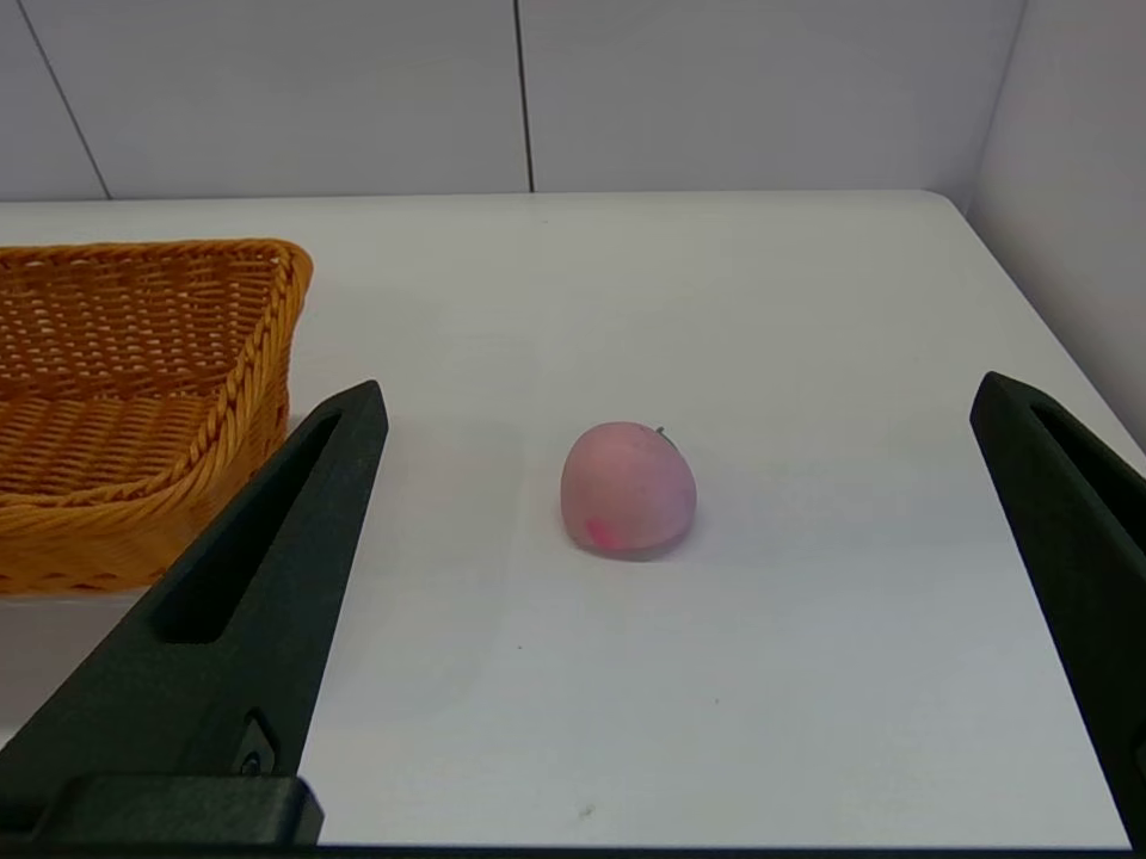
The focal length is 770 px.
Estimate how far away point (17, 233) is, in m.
0.66
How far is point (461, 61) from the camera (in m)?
0.61
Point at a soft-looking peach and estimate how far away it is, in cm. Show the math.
Position in the image: (628, 489)
Edge pixels: (560, 490), (696, 490)
Span in pixels = 696 − 560 = 136 px
Actual span ≈ 6.2 cm
Depth = focal length × actual span ÷ span in pixels = 770 × 6.2 ÷ 136 = 35.1 cm
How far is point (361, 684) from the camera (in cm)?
30.7
